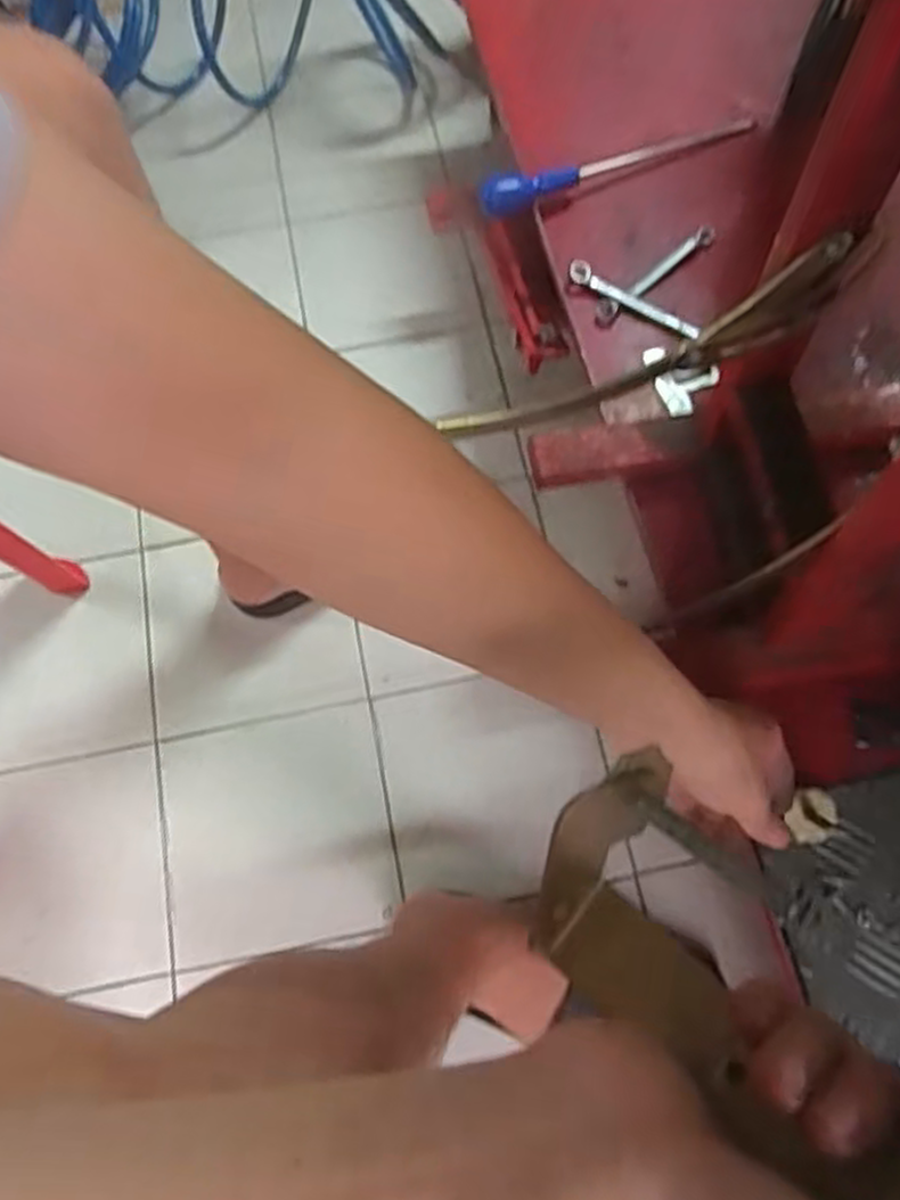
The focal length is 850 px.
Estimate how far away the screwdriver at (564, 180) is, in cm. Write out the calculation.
Edge pixels: (475, 196), (756, 125)
True size across the line of sight ≈ 26.3 cm
Size in pixels = √((756 − 475)² + (196 − 125)²) = 290 px
Depth = focal length × true size / size in pixels = 850 × 26.3 / 290 = 77.1 cm
